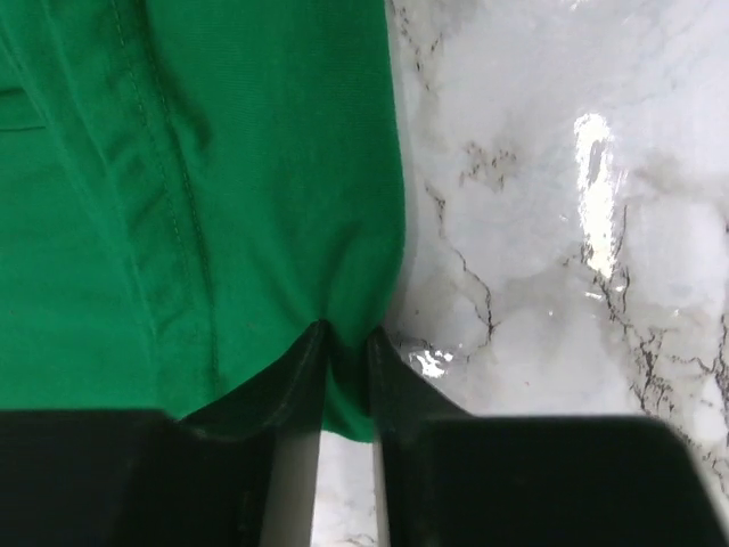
Depth of the spot at pixel [198, 374] from the viewer?
Answer: Approx. 0.161m.
Say which is nearer to the lens: the spot at pixel [366, 136] or the spot at pixel [285, 454].
Answer: The spot at pixel [285, 454].
What's the distance from my viewpoint to the spot at pixel [459, 30]?
Answer: Approx. 0.117m.
Which is at less depth: the spot at pixel [136, 181] or the spot at pixel [367, 451]?
Answer: The spot at pixel [136, 181].
Quick one: depth of the spot at pixel [314, 302]?
Answer: Approx. 0.142m.
Work out how far the spot at pixel [198, 374] is from the spot at pixel [459, 30].
Answer: Approx. 0.139m.
